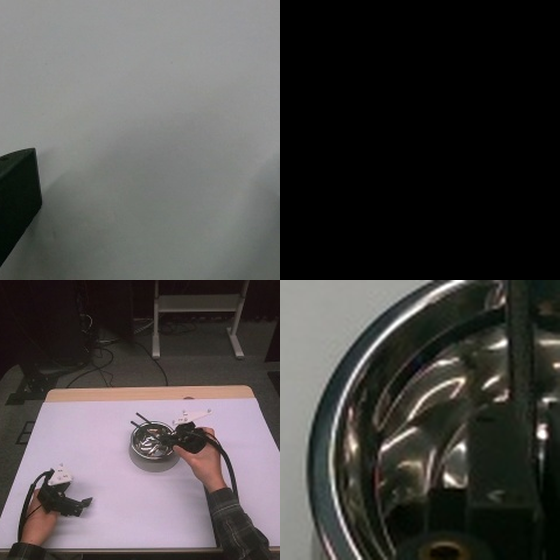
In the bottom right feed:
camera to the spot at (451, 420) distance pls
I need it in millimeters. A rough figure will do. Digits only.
201
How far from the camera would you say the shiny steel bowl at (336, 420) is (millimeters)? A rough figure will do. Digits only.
171
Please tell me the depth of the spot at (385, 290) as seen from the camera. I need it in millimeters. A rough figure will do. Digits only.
273
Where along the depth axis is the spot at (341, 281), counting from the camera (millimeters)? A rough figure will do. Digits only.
279
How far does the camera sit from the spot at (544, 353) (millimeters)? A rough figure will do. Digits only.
206
